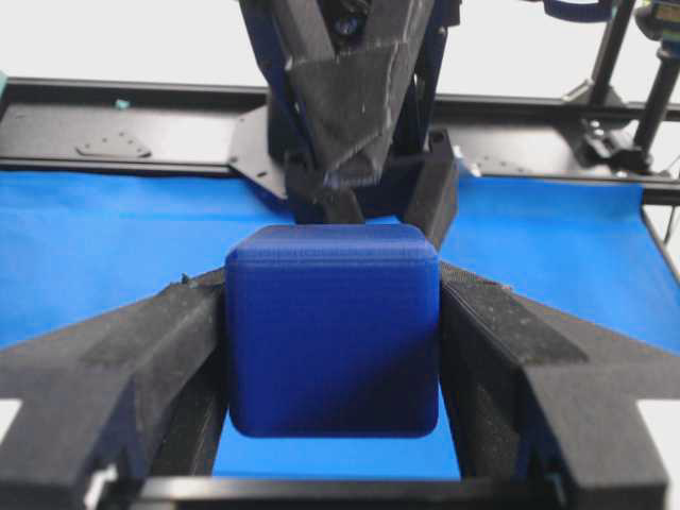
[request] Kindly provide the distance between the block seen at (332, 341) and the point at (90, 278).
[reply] 46.1 cm
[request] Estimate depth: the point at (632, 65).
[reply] 83.3 cm
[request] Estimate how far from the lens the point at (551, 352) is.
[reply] 9.7 cm
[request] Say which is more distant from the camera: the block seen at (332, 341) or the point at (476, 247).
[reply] the point at (476, 247)
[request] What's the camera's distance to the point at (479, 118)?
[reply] 79.5 cm
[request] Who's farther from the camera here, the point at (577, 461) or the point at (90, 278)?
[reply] the point at (90, 278)
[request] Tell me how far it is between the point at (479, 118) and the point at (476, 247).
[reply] 24.1 cm
